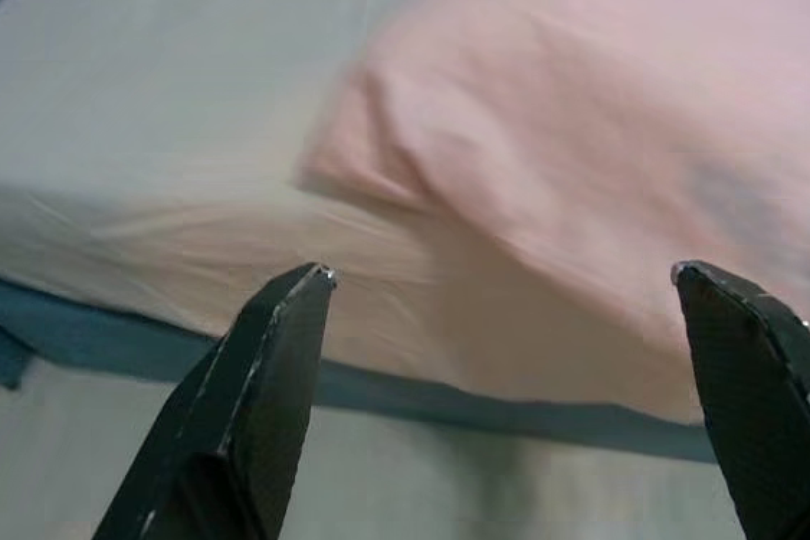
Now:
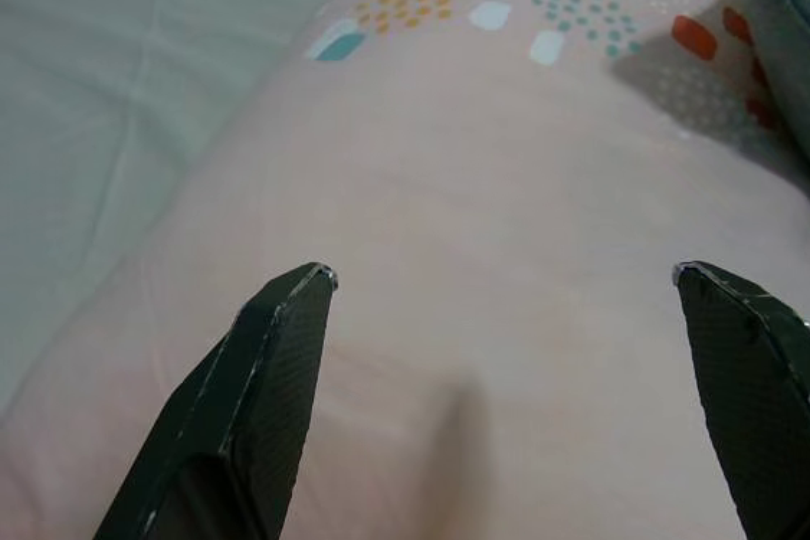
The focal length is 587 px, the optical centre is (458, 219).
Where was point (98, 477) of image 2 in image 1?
[452, 67]
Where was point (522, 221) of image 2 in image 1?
out of view
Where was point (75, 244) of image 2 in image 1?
[348, 21]
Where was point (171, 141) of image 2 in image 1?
out of view
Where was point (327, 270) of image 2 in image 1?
on the gripper
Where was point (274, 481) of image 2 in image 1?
on the gripper
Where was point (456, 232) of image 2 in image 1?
out of view
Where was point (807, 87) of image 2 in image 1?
out of view
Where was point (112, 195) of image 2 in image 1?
out of view
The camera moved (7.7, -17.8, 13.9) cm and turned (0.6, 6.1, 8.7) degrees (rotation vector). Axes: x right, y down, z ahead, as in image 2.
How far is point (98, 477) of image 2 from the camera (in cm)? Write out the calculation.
Match in image 1: (452, 67)
Lens distortion: small
With the camera's turn undone = (452, 67) rotated by (-0.6, -6.1, -8.7) degrees = (367, 80)
Disparity in y = 80 - 477 = -397 px
Pixels from centre = 80 - 219 = -139 px
Depth = (focal length * move down - pixels from centre * move ahead) / disparity = (587 * (-17.8) - (-139) * 13.9) / (-397) = (-10448.6 - (-1932.1)) / (-397) = -8516.5 / (-397) = 21.5 cm
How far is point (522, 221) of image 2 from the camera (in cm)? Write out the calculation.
Match in image 1: out of view, so can't triangulate
Estimated depth: about 23.4 cm
